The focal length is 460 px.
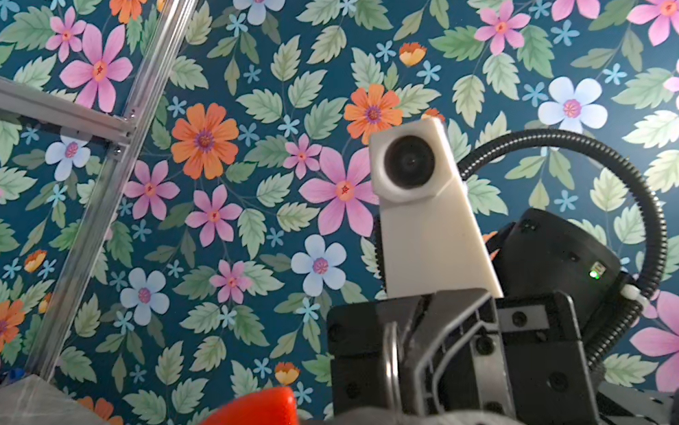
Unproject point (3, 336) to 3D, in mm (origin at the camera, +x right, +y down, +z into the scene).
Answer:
(-507, 174, 656)

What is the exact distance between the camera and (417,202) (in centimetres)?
21.3

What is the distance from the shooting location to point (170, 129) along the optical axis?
2.472ft

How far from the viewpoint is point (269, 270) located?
2.413ft

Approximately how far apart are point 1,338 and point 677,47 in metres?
1.049

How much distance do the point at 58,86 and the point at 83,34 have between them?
0.239 ft

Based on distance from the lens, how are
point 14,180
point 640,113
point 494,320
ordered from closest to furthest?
point 494,320 → point 14,180 → point 640,113

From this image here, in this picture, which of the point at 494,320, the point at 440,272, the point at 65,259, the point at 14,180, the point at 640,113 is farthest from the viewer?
the point at 65,259

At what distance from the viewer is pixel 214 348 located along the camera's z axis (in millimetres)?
744

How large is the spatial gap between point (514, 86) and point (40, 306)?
2.651 feet

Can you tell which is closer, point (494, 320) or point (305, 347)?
point (494, 320)

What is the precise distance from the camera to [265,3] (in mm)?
739

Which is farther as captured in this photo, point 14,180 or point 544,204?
point 544,204

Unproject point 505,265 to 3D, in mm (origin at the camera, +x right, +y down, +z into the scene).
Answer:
(92, 28, 272)

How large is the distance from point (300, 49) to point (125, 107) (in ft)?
0.992

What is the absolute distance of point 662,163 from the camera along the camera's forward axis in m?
0.674

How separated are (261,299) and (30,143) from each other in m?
0.391

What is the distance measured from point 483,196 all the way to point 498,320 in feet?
1.760

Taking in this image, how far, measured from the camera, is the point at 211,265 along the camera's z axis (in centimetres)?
74.5

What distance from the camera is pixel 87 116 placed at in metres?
0.624

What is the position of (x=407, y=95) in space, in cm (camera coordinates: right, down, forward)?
(10.0, -16.9, 71.2)

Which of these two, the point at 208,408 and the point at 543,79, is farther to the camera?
the point at 208,408

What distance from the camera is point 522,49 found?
69.5 cm
